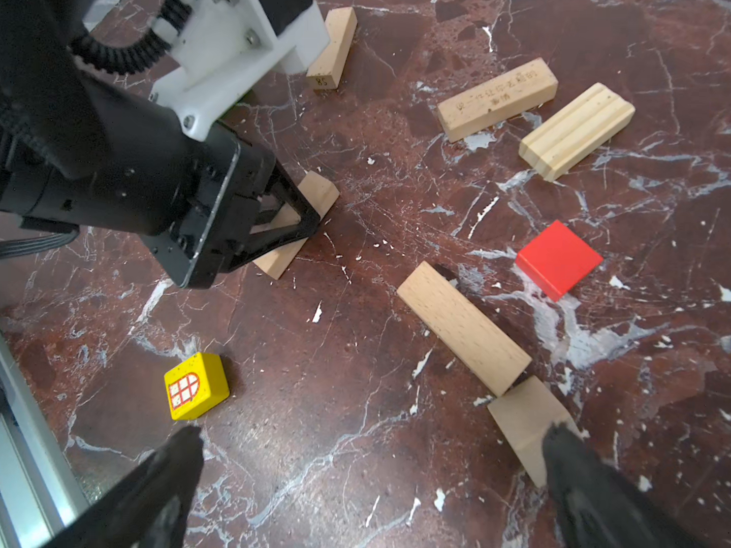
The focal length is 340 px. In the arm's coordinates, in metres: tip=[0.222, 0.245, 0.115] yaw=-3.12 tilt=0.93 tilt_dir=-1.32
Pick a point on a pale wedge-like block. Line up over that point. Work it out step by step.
Pale wedge-like block: at (522, 417)
Spot straight below the gripper: (422, 429)
Error right in the picture ≈ 0.050 m
Error up in the picture ≈ 0.006 m
Picture right, in the arm's axes = (cos(yaw), sin(yaw)) = (cos(-3.12), sin(-3.12)) = (-1.000, -0.022)
Picture up, in the arm's axes = (-sin(yaw), cos(yaw)) = (0.022, -1.000)
Move = error right × picture right + error up × picture up = 0.050 × (-1.000, -0.022) + 0.006 × (0.022, -1.000) = (-0.050, -0.007) m
Target = tip + move = (0.222, 0.245) + (-0.050, -0.007) = (0.172, 0.238) m
Distance to move = √((-0.050)² + (-0.007)²) = 0.050 m
Lined up to begin with (within 0.02 m)? 0.050 ≥ 0.02, so no
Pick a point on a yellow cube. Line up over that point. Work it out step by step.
Yellow cube: at (197, 385)
Spot straight below the gripper: (422, 429)
Error right in the picture ≈ -0.136 m
Error up in the picture ≈ 0.023 m
Picture right, in the arm's axes = (cos(yaw), sin(yaw)) = (cos(-3.12), sin(-3.12)) = (-1.000, -0.022)
Picture up, in the arm's axes = (-sin(yaw), cos(yaw)) = (0.022, -1.000)
Move = error right × picture right + error up × picture up = -0.136 × (-1.000, -0.022) + 0.023 × (0.022, -1.000) = (0.137, -0.020) m
Target = tip + move = (0.222, 0.245) + (0.137, -0.020) = (0.359, 0.225) m
Distance to move = √(0.137² + (-0.020)²) = 0.138 m
Lined up to begin with (within 0.02 m)? 0.138 ≥ 0.02, so no
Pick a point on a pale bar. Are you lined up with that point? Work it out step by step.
Pale bar: at (461, 332)
Spot straight below the gripper: (422, 429)
Error right in the picture ≈ 0.026 m
Error up in the picture ≈ 0.045 m
Picture right, in the arm's axes = (cos(yaw), sin(yaw)) = (cos(-3.12), sin(-3.12)) = (-1.000, -0.022)
Picture up, in the arm's axes = (-sin(yaw), cos(yaw)) = (0.022, -1.000)
Move = error right × picture right + error up × picture up = 0.026 × (-1.000, -0.022) + 0.045 × (0.022, -1.000) = (-0.025, -0.046) m
Target = tip + move = (0.222, 0.245) + (-0.025, -0.046) = (0.197, 0.199) m
Distance to move = √((-0.025)² + (-0.046)²) = 0.052 m
Lined up (within 0.02 m)? 0.052 ≥ 0.02, so no
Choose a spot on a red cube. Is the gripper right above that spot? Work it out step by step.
Red cube: at (558, 258)
Spot straight below the gripper: (422, 429)
Error right in the picture ≈ 0.081 m
Error up in the picture ≈ 0.078 m
Picture right, in the arm's axes = (cos(yaw), sin(yaw)) = (cos(-3.12), sin(-3.12)) = (-1.000, -0.022)
Picture up, in the arm's axes = (-sin(yaw), cos(yaw)) = (0.022, -1.000)
Move = error right × picture right + error up × picture up = 0.081 × (-1.000, -0.022) + 0.078 × (0.022, -1.000) = (-0.079, -0.080) m
Target = tip + move = (0.222, 0.245) + (-0.079, -0.080) = (0.143, 0.165) m
Distance to move = √((-0.079)² + (-0.080)²) = 0.112 m
Lined up (within 0.02 m)? 0.112 ≥ 0.02, so no
